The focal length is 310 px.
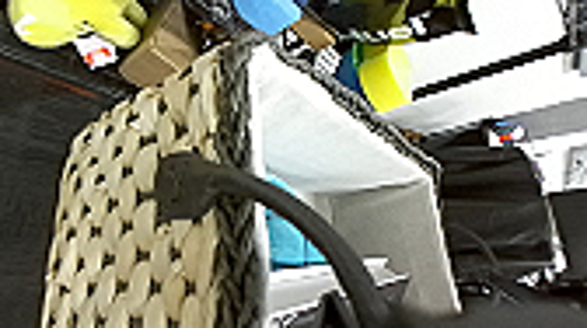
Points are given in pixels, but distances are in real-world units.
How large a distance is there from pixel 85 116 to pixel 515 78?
1639 mm

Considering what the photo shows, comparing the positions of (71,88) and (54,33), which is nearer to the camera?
(54,33)

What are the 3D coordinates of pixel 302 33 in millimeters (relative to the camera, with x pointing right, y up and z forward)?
(27, 287, 641)

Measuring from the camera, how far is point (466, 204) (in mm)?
1302

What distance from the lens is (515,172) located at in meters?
1.261

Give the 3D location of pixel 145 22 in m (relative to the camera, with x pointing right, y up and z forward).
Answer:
(-0.344, 0.359, 0.744)

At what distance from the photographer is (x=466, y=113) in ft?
5.469

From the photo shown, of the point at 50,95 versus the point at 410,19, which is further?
the point at 50,95

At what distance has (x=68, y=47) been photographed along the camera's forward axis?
0.660 meters

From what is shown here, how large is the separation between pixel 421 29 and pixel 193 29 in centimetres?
51.5

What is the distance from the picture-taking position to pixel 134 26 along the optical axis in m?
0.732

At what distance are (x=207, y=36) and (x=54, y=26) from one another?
0.303m

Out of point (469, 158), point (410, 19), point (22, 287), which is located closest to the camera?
point (410, 19)

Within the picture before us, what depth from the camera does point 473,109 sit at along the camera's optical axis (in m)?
1.632

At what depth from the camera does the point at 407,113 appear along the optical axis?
1.703m

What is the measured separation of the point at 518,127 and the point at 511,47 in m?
0.684

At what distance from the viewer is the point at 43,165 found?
754mm

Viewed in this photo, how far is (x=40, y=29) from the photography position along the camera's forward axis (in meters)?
0.567

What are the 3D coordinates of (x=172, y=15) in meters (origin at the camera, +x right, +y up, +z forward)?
(-0.265, 0.358, 0.709)

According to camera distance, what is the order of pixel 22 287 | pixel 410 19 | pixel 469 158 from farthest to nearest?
pixel 469 158, pixel 22 287, pixel 410 19

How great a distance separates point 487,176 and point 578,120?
84.5 cm

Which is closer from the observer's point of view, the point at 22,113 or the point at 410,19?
the point at 410,19

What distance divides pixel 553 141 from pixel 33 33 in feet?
8.250
